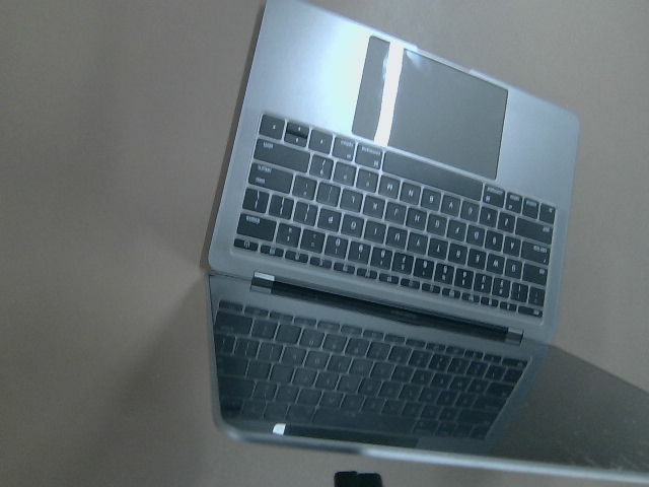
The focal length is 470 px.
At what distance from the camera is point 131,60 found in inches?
12.83

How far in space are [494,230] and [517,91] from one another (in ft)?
0.43

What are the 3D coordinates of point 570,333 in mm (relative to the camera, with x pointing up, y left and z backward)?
(-80, -225, -431)

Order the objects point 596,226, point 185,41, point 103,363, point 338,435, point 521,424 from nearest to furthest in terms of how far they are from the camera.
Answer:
point 338,435
point 521,424
point 103,363
point 185,41
point 596,226

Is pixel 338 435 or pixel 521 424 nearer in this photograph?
pixel 338 435

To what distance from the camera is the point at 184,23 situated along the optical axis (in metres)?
0.34

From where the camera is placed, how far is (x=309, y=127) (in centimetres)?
35.6

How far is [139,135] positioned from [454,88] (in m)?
0.26

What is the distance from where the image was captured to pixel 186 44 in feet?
1.11

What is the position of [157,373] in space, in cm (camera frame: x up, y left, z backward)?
(-8.6, 11.2, -31.7)

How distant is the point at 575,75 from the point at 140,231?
42.2cm

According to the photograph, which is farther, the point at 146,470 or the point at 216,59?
the point at 216,59

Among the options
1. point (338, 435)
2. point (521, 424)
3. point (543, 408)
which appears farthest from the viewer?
point (543, 408)

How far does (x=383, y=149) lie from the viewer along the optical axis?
373 millimetres

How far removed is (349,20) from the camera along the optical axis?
0.37 m

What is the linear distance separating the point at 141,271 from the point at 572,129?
1.301 feet

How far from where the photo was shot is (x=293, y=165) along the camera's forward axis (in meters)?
0.35

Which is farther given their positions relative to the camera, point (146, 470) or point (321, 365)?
point (146, 470)

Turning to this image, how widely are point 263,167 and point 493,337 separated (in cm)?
22.0

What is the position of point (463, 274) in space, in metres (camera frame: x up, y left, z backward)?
(-0.023, -0.114, -0.388)

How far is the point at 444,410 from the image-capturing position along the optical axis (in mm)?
189

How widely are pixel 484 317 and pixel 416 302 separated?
0.07 meters

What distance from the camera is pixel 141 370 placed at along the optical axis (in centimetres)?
31.4
